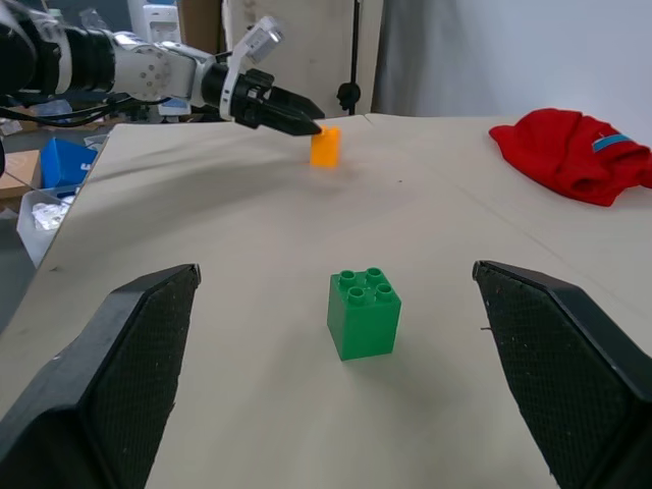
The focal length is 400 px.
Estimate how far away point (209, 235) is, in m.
0.34
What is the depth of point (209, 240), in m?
0.33
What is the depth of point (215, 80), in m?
0.43
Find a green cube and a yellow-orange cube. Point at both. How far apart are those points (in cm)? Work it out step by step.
Green cube: pixel (363, 300), depth ≈ 21.4 cm
Yellow-orange cube: pixel (324, 150), depth ≈ 47.6 cm
Difference in the image plane ≈ 14.0 cm
Depth difference = 47.6 - 21.4 = 26.2 cm
Total distance = √(difference in the image plane² + depth difference²) = √(14.0² + 26.2²) = 29.7 cm
